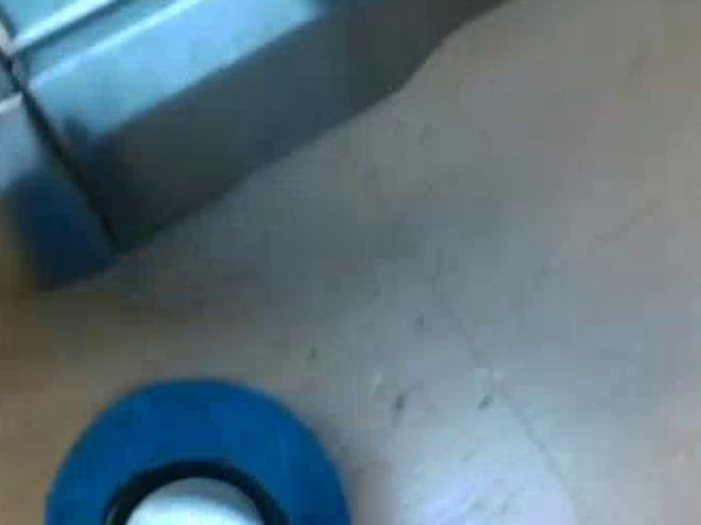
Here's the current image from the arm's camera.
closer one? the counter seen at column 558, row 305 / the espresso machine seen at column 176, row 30 espresso machine
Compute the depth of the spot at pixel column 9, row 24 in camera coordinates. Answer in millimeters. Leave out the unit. 197
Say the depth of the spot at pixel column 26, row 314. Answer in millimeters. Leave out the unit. 241
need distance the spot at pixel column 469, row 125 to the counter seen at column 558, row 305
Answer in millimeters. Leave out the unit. 41
